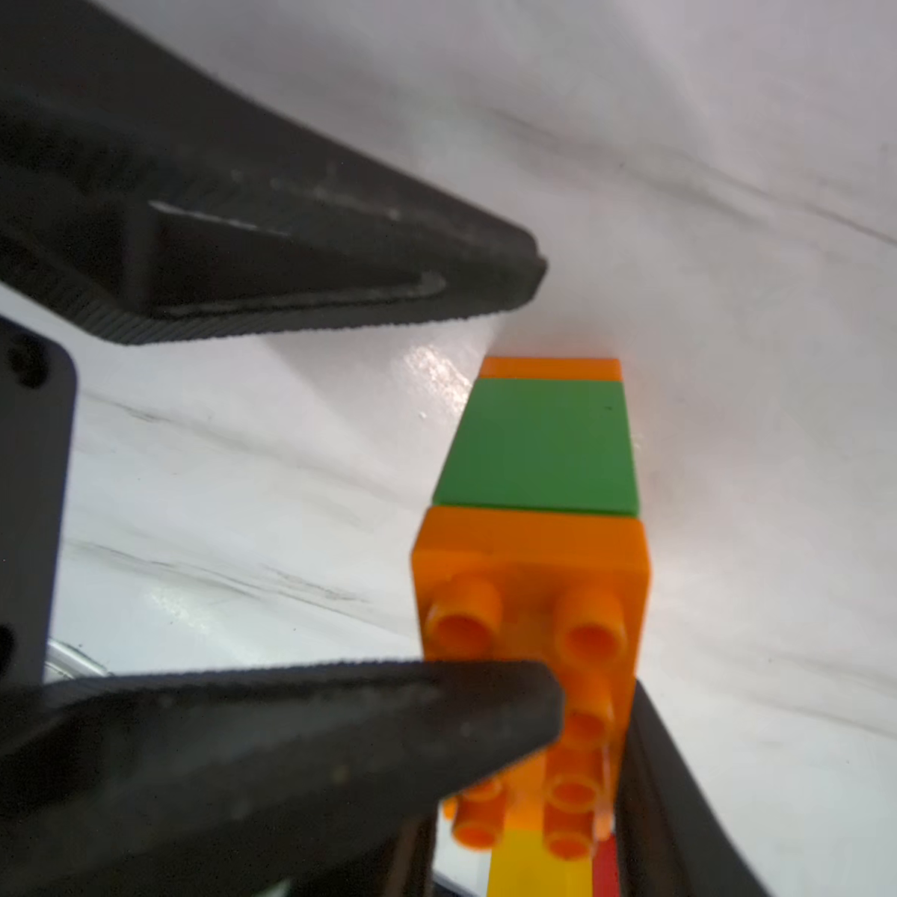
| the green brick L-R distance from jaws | Right by 0.3 centimetres |
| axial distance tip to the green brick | 1.7 centimetres |
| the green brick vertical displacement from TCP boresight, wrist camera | Up by 4.8 centimetres |
